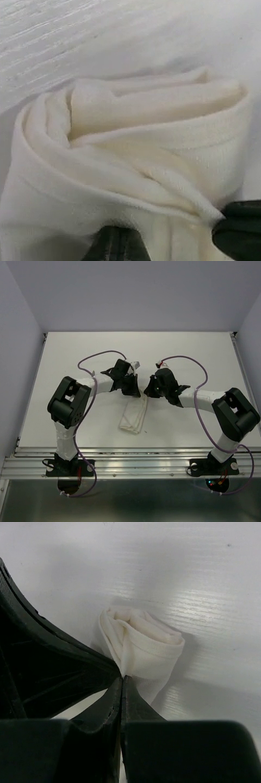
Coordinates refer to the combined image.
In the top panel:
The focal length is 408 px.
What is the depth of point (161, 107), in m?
0.13
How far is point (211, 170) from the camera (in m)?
0.14
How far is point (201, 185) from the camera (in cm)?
13.8
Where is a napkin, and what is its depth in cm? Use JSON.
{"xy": [134, 159], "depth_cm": 12.9}
